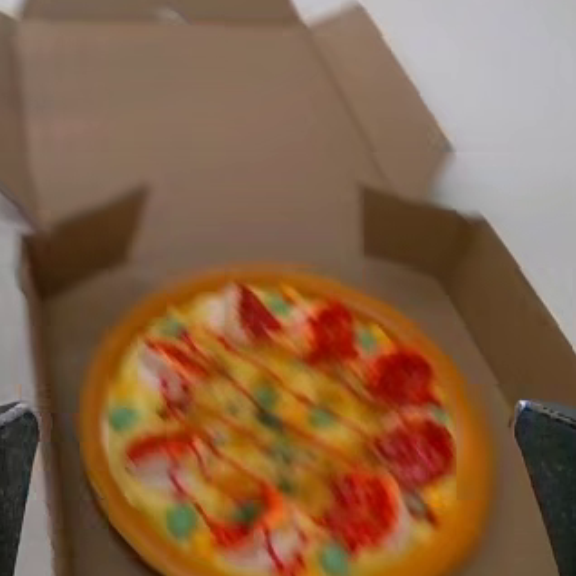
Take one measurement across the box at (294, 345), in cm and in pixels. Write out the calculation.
Real span ≈ 21.9 cm
Edges: (40, 392), (538, 301)
Span in the image = sqrt((538 - 40)^2 + (392 - 301)^2) = 506 px
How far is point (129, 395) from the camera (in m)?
0.268
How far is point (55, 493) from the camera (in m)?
0.257
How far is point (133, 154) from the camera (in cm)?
39.4
